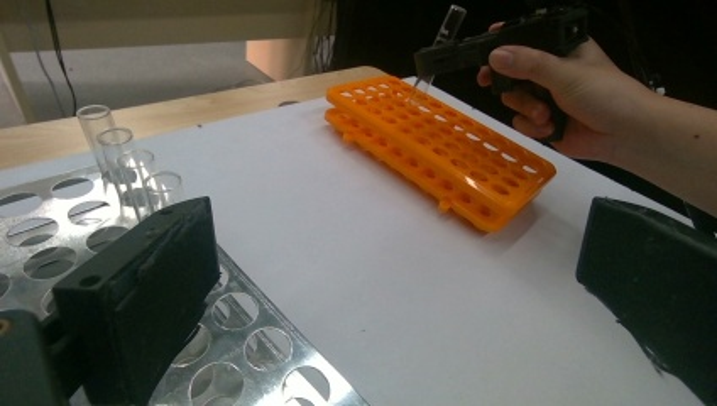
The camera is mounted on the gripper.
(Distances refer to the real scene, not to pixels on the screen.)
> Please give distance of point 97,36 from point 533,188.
1.502 meters.
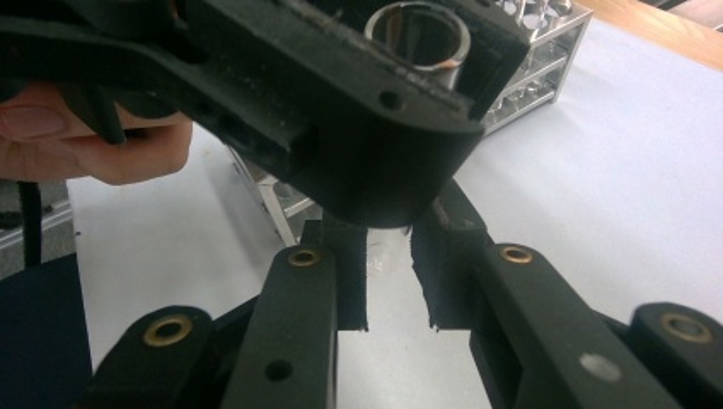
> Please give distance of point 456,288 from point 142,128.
0.106 meters.
